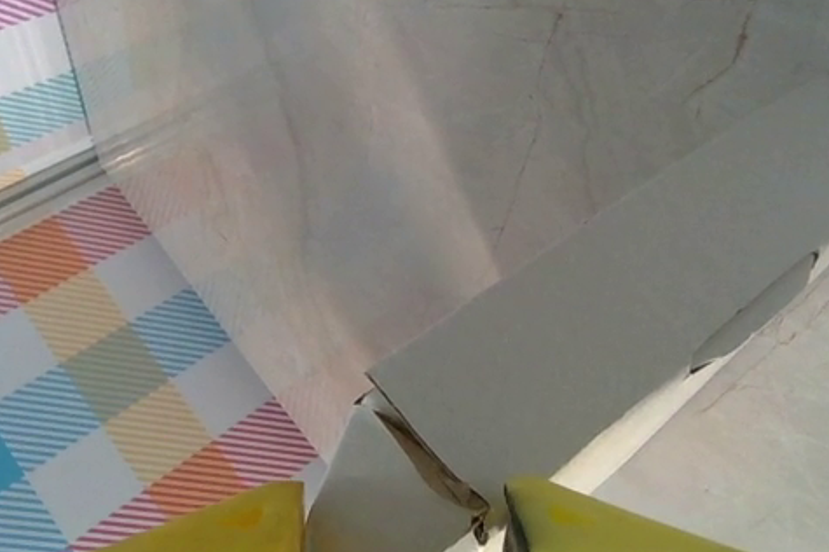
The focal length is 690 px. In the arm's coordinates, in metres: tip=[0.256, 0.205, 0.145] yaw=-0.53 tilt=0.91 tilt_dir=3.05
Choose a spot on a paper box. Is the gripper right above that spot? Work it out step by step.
Paper box: at (559, 371)
Going straight down, the gripper lands at: (519, 416)
Gap right in the image ≈ -0.001 m
Gap up in the image ≈ 0.000 m
Image right, in the arm's axes = (cos(yaw), sin(yaw)) = (cos(-0.53), sin(-0.53)) = (0.863, -0.506)
Image up, in the arm's axes = (-sin(yaw), cos(yaw)) = (0.506, 0.863)
Move = gap right * image right + gap up * image up = -0.001 * (0.863, -0.506) + 0.000 * (0.506, 0.863) = (-0.001, 0.001) m
Target = tip + move = (0.256, 0.205) + (-0.001, 0.001) = (0.255, 0.206) m
Length of the move = sqrt((-0.001)^2 + 0.001^2) = 0.001 m
Lined up (within 0.02 m)? 0.001 < 0.02, so yes
